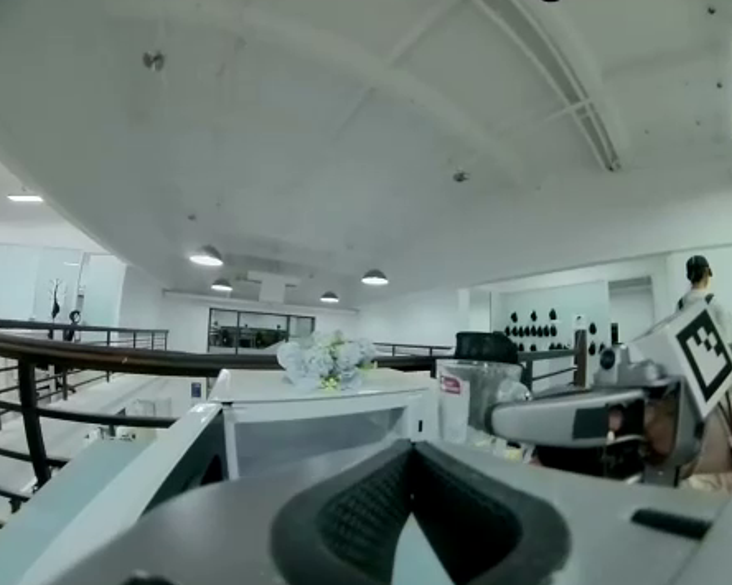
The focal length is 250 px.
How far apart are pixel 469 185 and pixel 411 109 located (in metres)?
1.64

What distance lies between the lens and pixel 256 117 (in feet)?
8.78

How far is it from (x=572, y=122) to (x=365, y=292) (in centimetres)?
572.2

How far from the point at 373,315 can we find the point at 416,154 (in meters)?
4.55

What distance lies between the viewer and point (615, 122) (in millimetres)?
1524

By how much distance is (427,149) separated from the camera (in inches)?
119.82

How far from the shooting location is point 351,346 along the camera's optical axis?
1.291 feet

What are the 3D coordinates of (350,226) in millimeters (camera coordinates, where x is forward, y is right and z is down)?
(5224, -345, -1380)

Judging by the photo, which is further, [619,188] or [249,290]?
[249,290]

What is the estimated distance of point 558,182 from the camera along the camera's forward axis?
9.258 feet

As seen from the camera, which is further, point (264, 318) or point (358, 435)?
point (264, 318)

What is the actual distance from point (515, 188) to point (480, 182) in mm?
616

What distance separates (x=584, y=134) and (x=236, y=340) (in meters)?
7.80

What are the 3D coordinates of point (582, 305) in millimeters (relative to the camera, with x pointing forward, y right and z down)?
(3709, 4186, 177)

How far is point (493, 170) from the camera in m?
3.15

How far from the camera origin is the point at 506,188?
3509 millimetres

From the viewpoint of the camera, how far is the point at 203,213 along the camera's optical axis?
176.94 inches

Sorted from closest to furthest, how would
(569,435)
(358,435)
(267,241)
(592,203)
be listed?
(569,435) < (358,435) < (592,203) < (267,241)

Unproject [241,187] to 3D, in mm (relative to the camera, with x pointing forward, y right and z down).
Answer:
(3938, -2088, -1744)

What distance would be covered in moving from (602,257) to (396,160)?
308.8 cm

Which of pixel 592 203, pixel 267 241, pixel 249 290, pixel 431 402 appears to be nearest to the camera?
pixel 431 402

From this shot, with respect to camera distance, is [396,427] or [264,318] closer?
[396,427]

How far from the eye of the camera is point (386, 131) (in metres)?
2.85
